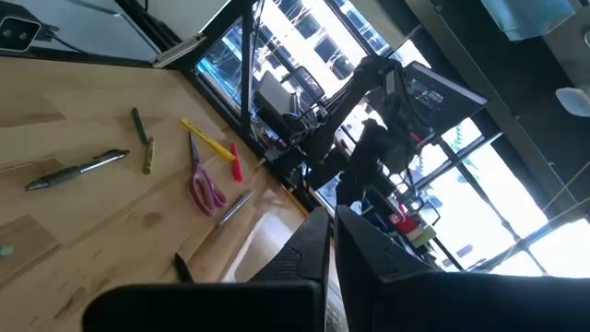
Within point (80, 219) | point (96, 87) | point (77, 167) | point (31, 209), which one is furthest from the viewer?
point (96, 87)

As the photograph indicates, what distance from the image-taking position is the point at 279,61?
3.274 meters

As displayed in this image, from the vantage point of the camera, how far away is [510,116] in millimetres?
2972

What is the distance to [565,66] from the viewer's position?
9.068ft

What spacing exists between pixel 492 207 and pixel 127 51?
3.801m

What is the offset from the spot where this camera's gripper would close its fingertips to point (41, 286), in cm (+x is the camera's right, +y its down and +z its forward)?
(-20.8, 7.3, 11.6)

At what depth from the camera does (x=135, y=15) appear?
2.385 ft

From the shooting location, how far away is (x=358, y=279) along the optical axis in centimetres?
6.9

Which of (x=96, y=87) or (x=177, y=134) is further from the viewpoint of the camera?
(x=177, y=134)

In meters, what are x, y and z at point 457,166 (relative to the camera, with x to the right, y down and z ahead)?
(1.772, -0.002, 3.327)

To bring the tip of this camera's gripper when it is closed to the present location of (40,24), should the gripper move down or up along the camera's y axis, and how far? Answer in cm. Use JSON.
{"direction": "up", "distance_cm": 17.9}

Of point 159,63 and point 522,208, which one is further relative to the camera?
point 522,208

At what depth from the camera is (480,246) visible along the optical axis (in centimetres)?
347.3

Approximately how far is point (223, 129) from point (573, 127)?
3613 millimetres

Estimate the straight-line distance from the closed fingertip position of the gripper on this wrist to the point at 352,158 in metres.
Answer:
0.523

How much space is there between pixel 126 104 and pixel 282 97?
0.857 metres

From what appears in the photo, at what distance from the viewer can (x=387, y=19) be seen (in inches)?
116.69

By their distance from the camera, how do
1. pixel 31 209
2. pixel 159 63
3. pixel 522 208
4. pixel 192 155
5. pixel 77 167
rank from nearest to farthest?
1. pixel 31 209
2. pixel 77 167
3. pixel 192 155
4. pixel 159 63
5. pixel 522 208

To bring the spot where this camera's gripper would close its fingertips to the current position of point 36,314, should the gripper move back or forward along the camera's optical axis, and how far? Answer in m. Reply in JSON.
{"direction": "forward", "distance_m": 0.103}

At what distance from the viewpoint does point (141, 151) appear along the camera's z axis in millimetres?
420

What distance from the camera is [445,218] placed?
347.9 centimetres

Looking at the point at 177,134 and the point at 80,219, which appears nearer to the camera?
the point at 80,219

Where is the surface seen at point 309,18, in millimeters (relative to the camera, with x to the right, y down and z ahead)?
(99, -1555, 3121)

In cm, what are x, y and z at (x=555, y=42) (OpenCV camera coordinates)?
(231.8, -112.3, 267.6)

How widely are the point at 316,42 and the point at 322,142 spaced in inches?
106.52

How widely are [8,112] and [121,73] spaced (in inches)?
9.38

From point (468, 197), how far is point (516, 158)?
63.2cm
